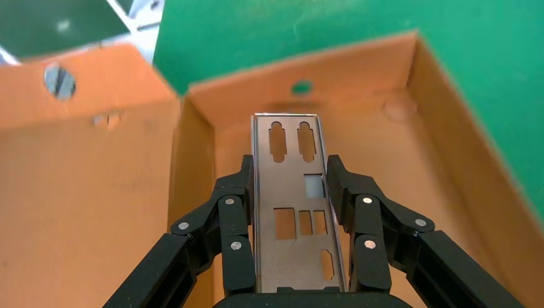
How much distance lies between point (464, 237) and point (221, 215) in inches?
6.58

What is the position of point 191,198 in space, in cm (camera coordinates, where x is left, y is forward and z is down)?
(6.0, 20.5, 3.0)

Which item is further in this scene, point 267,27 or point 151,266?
point 267,27

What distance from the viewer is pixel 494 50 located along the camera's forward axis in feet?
0.81

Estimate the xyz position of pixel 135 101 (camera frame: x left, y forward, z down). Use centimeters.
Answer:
(11.4, 23.2, -4.6)

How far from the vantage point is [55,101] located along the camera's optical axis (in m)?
0.23

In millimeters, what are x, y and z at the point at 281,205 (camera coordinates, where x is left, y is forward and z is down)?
(-5, 151, 26)

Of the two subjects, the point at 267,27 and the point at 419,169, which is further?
the point at 267,27

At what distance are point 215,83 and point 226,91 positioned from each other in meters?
0.01

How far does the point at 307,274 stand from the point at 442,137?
0.15 meters

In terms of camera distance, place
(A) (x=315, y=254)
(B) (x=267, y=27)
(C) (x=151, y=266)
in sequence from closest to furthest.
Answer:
(C) (x=151, y=266)
(A) (x=315, y=254)
(B) (x=267, y=27)

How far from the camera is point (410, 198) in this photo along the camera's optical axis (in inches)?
7.85

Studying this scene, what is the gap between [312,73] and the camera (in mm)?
220

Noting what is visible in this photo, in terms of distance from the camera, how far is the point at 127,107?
0.23 metres

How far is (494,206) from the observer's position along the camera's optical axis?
0.538ft

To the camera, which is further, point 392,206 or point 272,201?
point 272,201

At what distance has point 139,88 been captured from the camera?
0.23 m

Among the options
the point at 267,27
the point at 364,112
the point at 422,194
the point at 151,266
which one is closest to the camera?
the point at 151,266

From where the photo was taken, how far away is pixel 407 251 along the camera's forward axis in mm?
105

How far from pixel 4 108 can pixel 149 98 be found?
0.12m

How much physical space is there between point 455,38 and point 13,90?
1.283 feet

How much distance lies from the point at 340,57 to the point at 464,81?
11.9 cm

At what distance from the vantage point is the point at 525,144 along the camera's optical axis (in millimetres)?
205
